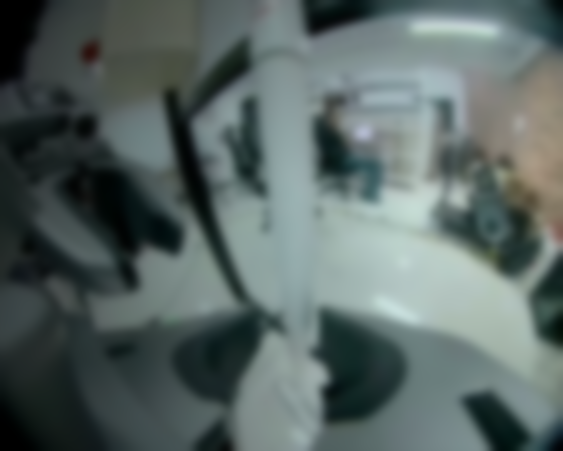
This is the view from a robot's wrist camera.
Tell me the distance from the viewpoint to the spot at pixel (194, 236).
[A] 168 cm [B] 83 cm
[A]
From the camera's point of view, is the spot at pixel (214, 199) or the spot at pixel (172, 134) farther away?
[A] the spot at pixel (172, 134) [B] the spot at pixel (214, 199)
[B]
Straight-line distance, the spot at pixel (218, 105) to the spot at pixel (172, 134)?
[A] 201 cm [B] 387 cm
[B]
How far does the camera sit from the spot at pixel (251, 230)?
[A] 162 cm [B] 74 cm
[A]
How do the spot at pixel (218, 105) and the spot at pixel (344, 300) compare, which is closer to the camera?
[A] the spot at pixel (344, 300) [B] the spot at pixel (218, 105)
[A]
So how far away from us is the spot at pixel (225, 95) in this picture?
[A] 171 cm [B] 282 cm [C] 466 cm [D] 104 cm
[B]
